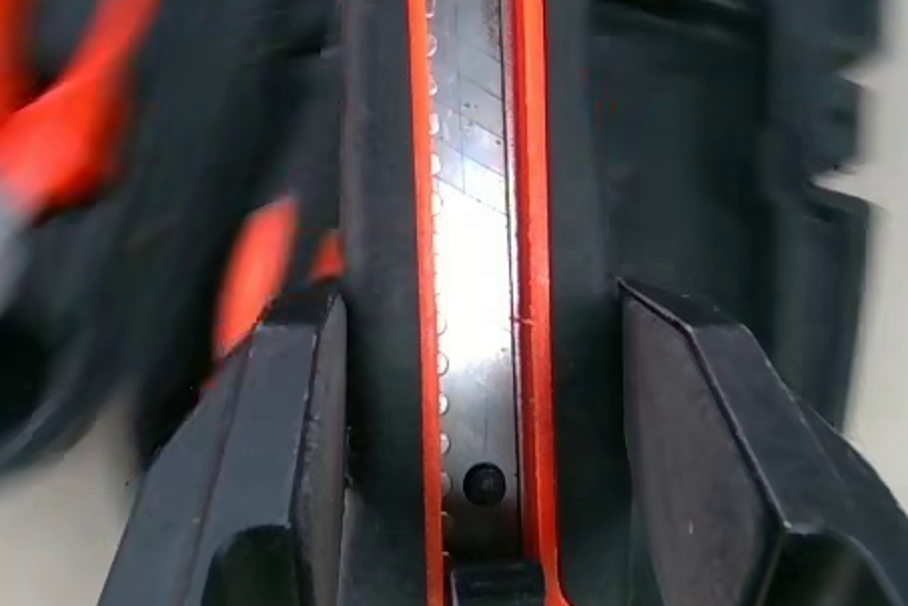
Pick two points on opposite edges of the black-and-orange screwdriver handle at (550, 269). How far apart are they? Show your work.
Physical size ≈ 1.1 cm
Opposite edges: (519, 270), (607, 268)
Apparent size = √((607 − 519)² + (270 − 268)²) = 88 px
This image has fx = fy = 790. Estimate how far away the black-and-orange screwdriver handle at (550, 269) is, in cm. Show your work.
Depth = focal length × physical size / apparent size = 790 × 1.1 / 88 = 9.9 cm
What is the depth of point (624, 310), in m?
0.095
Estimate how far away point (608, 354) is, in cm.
9.4
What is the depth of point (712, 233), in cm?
18.2
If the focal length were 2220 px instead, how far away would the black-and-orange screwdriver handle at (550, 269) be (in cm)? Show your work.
Depth = focal length × physical size / apparent size = 2220 × 1.1 / 88 = 27.8 cm
